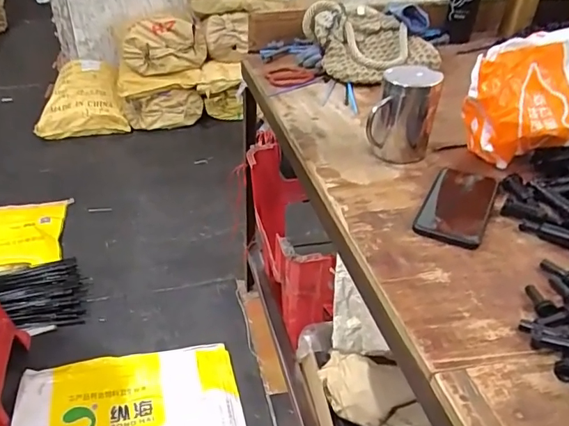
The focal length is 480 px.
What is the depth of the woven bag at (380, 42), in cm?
97.1
